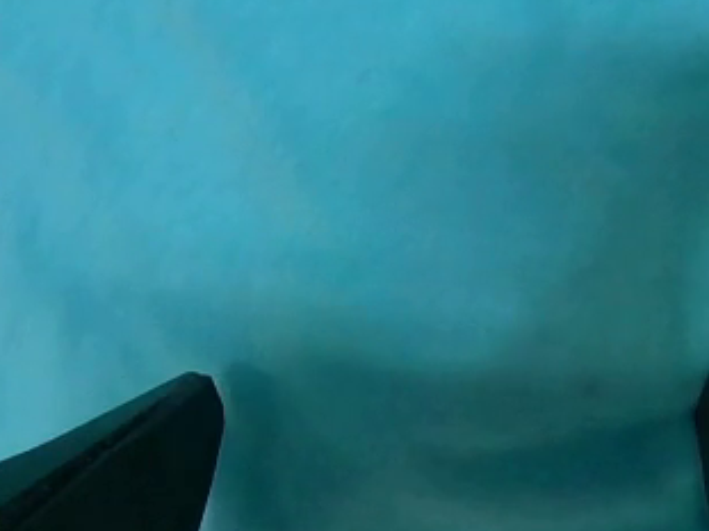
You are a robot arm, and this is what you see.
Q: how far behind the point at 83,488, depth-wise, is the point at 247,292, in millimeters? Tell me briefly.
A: by 48 mm
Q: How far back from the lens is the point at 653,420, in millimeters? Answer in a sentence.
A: The depth is 140 mm.
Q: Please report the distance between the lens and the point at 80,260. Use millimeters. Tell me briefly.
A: Estimated at 163 mm.
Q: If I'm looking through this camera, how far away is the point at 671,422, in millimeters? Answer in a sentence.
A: I'd say 139 mm.
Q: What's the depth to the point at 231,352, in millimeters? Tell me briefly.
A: About 157 mm from the camera.
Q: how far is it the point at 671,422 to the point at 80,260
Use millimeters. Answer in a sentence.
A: They're about 104 mm apart.
